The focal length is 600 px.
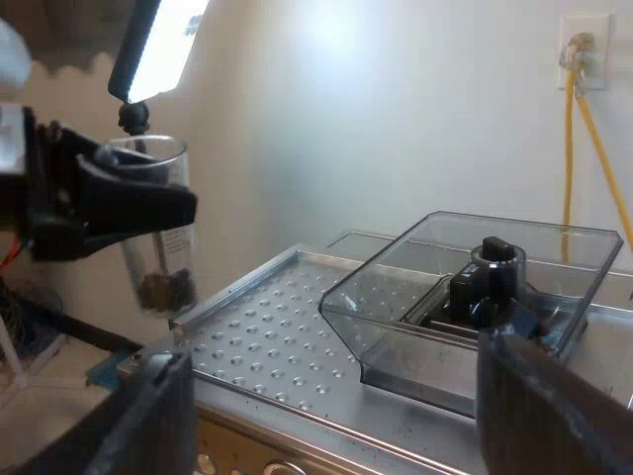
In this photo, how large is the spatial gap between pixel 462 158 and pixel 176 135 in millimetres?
852

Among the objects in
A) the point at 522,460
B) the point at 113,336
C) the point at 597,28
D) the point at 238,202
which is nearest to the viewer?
the point at 522,460

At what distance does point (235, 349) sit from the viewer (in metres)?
0.436

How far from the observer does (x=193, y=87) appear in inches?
62.26

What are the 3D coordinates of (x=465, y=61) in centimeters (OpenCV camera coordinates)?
(26.1, -34.9, 113.2)

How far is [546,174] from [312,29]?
58.1 centimetres

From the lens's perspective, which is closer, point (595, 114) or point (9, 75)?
point (9, 75)

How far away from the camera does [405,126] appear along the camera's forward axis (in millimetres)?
1250

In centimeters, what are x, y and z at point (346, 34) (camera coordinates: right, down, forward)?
(4.5, -44.6, 126.0)

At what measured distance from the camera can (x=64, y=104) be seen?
2045mm

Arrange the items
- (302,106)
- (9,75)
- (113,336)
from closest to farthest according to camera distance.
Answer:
(9,75) → (302,106) → (113,336)

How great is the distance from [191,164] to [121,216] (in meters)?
1.398

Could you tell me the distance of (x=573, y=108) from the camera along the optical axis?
105.0cm

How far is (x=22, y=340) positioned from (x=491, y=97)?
2410 mm

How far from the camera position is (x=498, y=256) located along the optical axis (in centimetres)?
40.6

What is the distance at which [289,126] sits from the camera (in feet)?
4.718

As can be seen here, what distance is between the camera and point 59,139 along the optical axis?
13.18 inches

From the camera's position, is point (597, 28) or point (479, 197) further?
point (479, 197)

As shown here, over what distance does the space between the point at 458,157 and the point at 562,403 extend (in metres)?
1.159

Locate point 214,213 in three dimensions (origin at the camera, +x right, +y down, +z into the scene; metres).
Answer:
(-0.313, -0.101, 1.709)

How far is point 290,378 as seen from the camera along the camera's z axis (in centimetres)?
39.7

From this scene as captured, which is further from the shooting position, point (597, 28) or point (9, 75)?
point (597, 28)

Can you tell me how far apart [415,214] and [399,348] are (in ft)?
3.217
